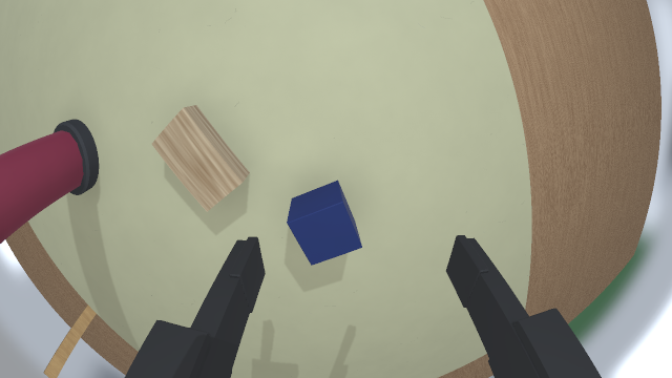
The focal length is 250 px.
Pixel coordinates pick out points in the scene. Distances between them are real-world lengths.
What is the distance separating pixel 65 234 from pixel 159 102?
0.306 meters

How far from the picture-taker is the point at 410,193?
23.5 cm

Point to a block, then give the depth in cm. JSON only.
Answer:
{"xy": [323, 224], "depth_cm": 18.8}

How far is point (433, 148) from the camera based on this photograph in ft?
0.719

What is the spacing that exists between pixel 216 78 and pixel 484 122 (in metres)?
0.250

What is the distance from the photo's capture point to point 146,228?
229 millimetres

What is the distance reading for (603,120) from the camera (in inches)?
45.76

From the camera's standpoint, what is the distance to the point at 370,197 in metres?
0.233

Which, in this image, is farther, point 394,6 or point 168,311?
point 168,311

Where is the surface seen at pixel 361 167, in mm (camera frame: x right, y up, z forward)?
(23, 19, 221)

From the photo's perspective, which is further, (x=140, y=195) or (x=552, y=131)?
(x=552, y=131)

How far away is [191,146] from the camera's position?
0.178m

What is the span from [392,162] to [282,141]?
0.098 m

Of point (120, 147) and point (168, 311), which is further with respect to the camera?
point (168, 311)

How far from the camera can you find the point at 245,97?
19.0 cm

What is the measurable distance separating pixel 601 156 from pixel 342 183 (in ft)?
8.357

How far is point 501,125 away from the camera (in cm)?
21.4

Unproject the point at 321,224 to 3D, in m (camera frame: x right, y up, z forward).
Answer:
(-0.011, -0.027, 0.188)
